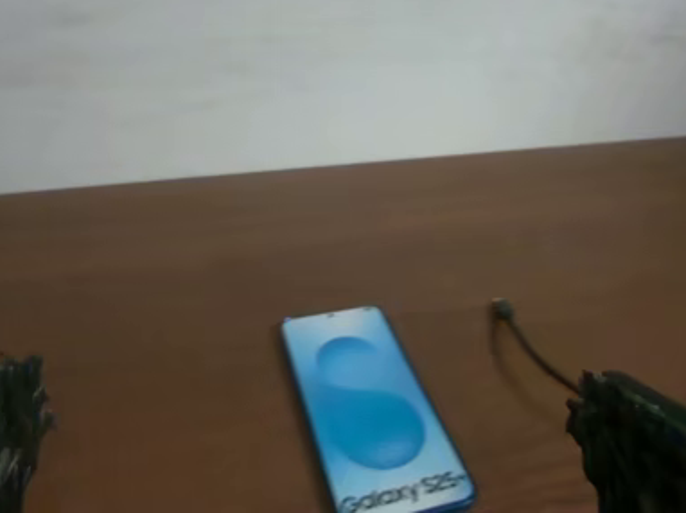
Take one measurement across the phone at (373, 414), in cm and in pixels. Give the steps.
Actual span ≈ 7.3 cm
Opposite edges: (314, 433), (427, 398)
Span in the image = √((427 - 314)² + (433 - 398)²) = 118 px
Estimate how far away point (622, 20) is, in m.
0.658
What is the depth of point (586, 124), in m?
0.716
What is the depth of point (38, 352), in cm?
39.2
